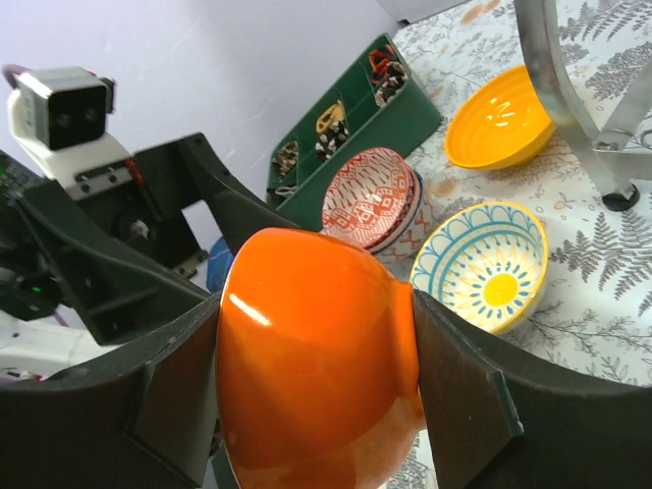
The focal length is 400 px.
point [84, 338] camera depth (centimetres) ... 50.1
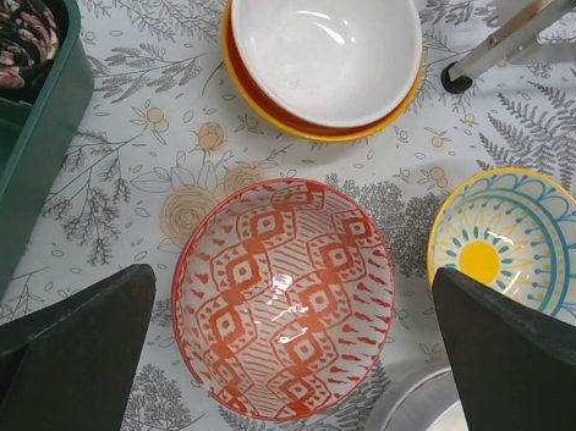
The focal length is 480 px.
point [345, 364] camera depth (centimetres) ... 25.4
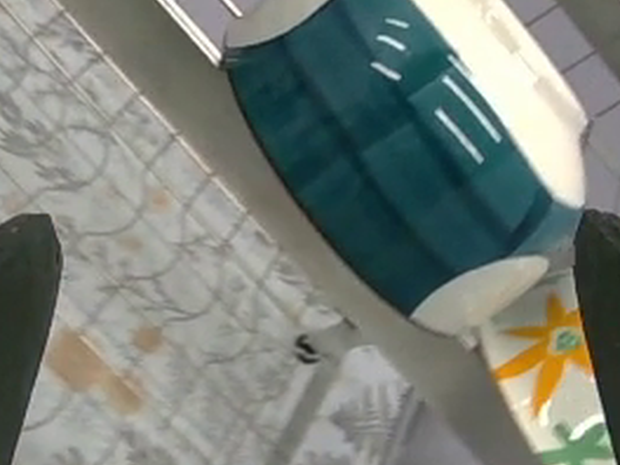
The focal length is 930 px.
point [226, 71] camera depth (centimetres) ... 23.8
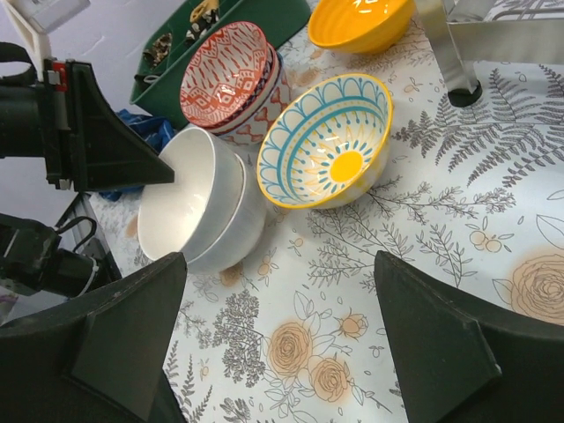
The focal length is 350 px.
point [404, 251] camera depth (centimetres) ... 24.0
